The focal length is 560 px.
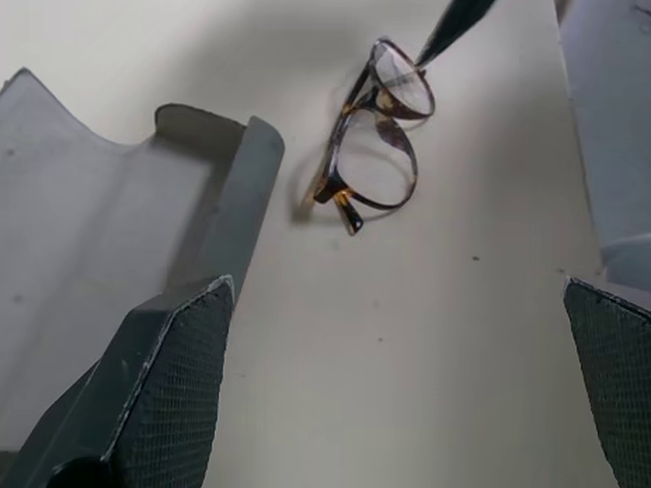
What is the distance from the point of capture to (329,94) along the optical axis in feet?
0.974

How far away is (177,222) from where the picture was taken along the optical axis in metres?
0.236

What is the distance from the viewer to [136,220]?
0.235 metres

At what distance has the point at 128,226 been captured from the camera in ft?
0.763

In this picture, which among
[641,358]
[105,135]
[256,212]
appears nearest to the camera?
[641,358]

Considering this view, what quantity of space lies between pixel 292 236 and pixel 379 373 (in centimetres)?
7.0

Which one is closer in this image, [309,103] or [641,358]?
[641,358]

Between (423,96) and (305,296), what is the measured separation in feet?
0.473

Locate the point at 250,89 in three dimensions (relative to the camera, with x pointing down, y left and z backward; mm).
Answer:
(-81, 39, -295)

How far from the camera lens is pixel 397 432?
188 mm

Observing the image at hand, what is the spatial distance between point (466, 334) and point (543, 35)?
0.769ft

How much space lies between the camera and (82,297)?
0.210 metres

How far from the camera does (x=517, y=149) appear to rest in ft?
0.931

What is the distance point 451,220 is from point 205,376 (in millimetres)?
182

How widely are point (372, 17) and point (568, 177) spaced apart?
0.519 ft

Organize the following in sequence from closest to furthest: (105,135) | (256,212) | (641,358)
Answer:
1. (641,358)
2. (256,212)
3. (105,135)

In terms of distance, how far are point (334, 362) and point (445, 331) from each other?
45 mm

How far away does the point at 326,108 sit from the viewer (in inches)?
11.40

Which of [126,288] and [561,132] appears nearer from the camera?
[126,288]

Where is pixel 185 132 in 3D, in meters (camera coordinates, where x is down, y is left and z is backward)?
(-0.049, 0.062, -0.251)

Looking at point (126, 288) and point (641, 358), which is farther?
point (126, 288)

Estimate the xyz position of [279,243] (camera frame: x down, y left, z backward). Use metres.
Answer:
(0.000, 0.019, -0.234)

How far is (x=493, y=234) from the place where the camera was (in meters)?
0.247
